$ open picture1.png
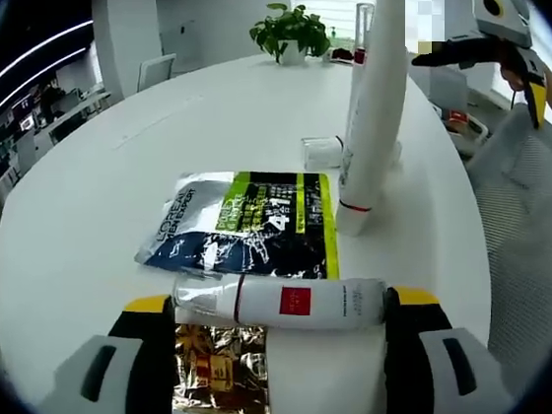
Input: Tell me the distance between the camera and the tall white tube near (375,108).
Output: 8.3 centimeters
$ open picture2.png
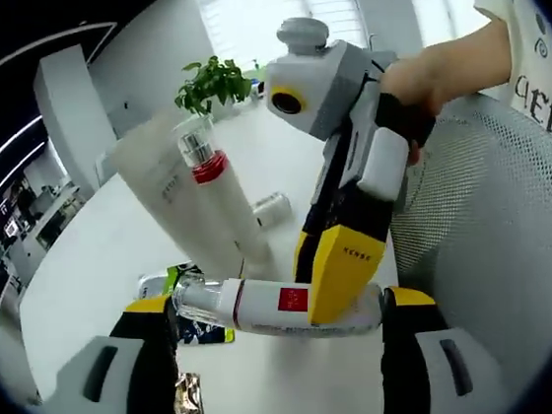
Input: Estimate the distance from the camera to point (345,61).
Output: 10.1 centimeters
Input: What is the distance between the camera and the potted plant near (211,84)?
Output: 78.3 centimeters
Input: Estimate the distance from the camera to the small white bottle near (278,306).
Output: 9.7 centimeters
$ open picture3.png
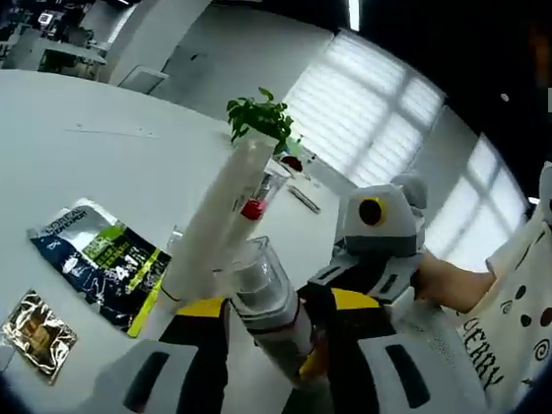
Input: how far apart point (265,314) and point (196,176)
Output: 42.3 centimeters
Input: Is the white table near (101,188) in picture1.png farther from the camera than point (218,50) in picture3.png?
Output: No
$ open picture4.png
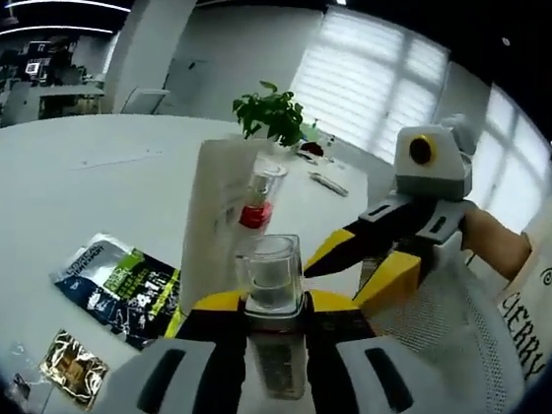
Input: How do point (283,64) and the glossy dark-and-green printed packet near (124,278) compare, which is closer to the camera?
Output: The glossy dark-and-green printed packet near (124,278)
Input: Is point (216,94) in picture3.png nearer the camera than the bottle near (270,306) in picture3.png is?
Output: No
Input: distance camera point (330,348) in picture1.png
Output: 10.1 centimeters
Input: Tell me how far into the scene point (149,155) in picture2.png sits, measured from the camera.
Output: 11.0 centimeters
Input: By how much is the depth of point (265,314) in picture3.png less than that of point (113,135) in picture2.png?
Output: 208.6 centimeters
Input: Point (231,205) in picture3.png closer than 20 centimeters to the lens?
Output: Yes
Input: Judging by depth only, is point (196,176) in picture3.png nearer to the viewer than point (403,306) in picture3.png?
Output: No
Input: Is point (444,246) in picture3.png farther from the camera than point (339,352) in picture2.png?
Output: Yes
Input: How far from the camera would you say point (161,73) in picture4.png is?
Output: 209.9 centimeters
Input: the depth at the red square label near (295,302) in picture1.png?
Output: 9.7 centimeters
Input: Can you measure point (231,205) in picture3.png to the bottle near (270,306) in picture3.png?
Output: 6.3 centimeters
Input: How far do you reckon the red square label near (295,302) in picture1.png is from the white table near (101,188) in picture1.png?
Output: 29.0 centimeters
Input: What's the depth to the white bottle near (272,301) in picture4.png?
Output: 8.2 centimeters
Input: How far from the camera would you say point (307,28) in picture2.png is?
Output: 10.2 centimeters
